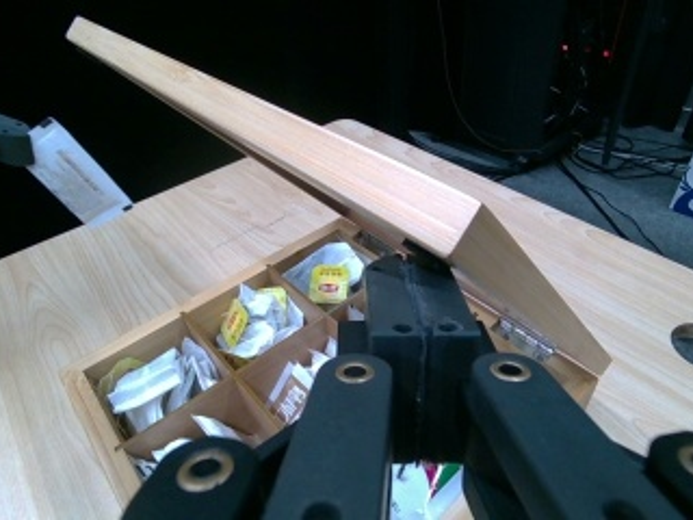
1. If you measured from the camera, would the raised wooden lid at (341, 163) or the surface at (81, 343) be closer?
The raised wooden lid at (341, 163)
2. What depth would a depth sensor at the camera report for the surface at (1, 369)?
~39.8 cm
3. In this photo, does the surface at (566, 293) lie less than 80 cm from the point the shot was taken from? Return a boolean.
True
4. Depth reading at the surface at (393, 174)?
~9.2 cm
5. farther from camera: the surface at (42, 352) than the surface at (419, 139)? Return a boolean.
False
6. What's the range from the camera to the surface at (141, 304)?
~44.2 cm
